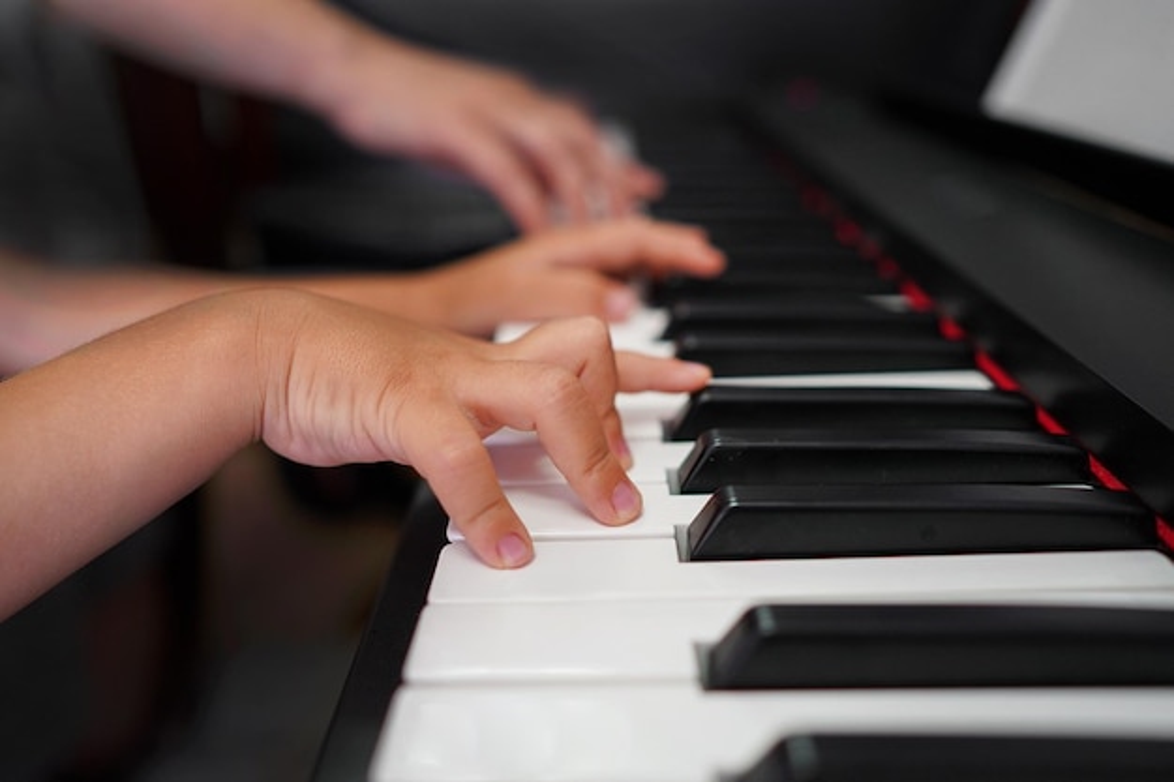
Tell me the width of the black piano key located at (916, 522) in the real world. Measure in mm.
Roughly 13 mm
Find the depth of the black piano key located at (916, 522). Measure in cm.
Roughly 31.5 cm
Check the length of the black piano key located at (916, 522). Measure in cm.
Roughly 9.3 cm
